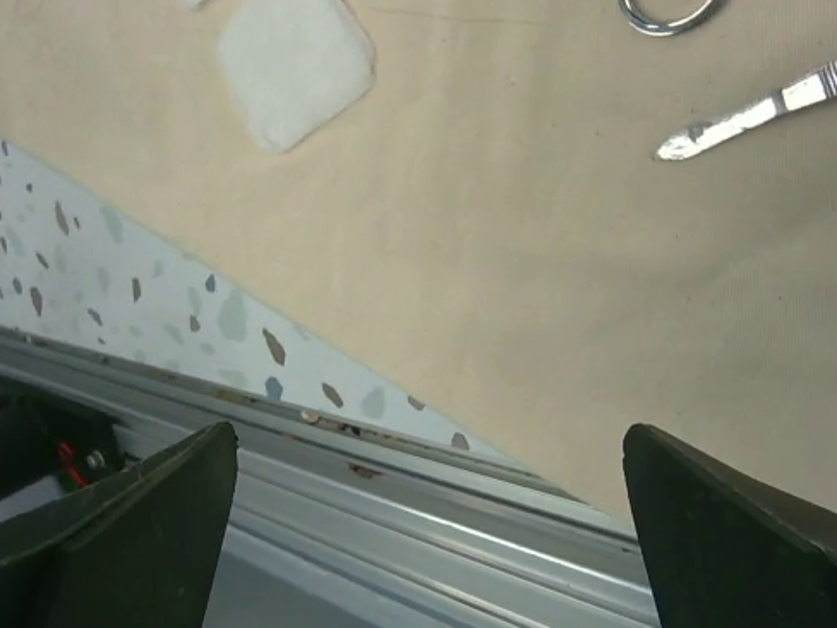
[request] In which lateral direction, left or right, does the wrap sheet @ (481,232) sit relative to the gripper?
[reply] Right, as far as I can tell.
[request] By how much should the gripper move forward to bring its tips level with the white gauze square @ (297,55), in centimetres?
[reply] About 15 cm along the axis.
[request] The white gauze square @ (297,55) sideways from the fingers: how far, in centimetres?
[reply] 5 cm to the left, roughly.
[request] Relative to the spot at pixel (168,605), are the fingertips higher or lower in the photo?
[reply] In the photo, the fingertips appear higher than the spot at pixel (168,605).
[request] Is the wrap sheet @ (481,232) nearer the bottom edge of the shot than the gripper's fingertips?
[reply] No.
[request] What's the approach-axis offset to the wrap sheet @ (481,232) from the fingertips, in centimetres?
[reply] The wrap sheet @ (481,232): 9 cm.
